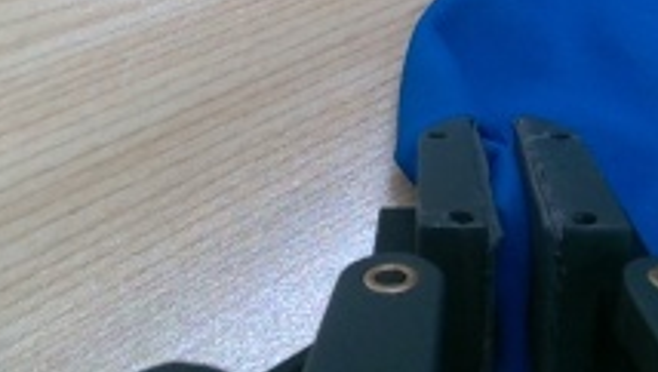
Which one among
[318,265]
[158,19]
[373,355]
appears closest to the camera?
[373,355]

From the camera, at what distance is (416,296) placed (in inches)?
2.73

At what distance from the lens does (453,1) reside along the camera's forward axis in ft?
0.399

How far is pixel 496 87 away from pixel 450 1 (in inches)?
0.89

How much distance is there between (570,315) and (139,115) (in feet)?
0.272

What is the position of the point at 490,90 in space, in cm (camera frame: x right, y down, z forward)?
(2.8, -1.6, 11.0)

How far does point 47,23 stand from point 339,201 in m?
0.068

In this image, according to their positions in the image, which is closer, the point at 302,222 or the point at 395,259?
the point at 395,259

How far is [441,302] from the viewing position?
0.068 meters

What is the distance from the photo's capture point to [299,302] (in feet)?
0.352

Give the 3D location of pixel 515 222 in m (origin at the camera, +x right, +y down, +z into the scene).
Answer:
(0.026, 0.005, 0.089)

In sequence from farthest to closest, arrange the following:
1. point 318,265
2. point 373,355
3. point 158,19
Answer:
point 158,19
point 318,265
point 373,355

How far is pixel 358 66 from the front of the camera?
0.128 metres

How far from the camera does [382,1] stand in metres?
0.136

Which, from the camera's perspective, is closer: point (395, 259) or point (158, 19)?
point (395, 259)

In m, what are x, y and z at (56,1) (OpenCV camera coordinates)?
(-0.052, -0.036, 0.137)

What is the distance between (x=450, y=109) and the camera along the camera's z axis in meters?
0.104

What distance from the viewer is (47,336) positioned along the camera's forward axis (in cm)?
10.6

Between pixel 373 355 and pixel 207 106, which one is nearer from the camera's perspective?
pixel 373 355

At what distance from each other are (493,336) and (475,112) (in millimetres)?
39

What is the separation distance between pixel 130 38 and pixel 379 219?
0.068 m

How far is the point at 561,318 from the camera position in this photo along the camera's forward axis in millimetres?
75

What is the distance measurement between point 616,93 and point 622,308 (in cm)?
5.2
